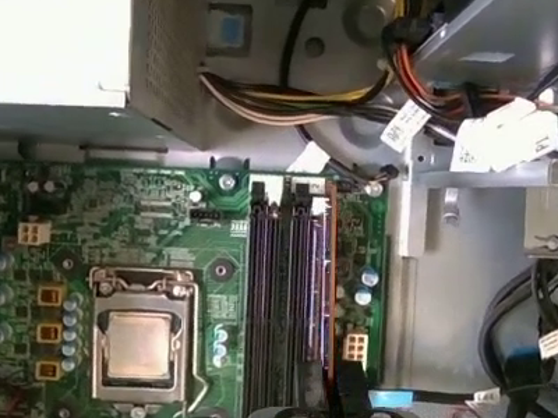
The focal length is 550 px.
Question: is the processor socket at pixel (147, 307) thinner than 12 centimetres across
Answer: yes

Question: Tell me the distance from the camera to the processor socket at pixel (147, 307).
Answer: Its depth is about 27 centimetres.

